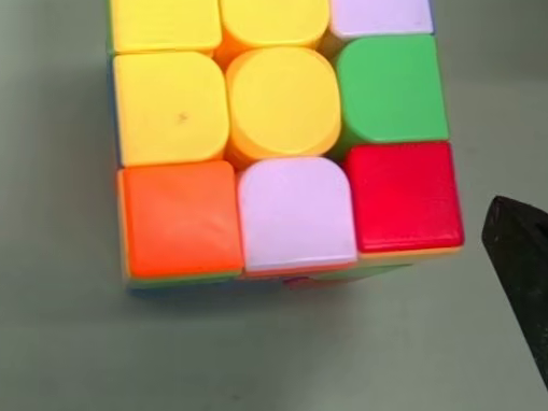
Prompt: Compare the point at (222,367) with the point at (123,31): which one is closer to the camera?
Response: The point at (123,31)

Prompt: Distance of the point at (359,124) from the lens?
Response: ~11.8 centimeters

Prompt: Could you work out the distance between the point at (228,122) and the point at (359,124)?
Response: ~2.2 centimeters

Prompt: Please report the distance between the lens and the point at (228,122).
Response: ~11.3 centimeters

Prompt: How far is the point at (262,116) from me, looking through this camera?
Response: ~11.5 centimeters

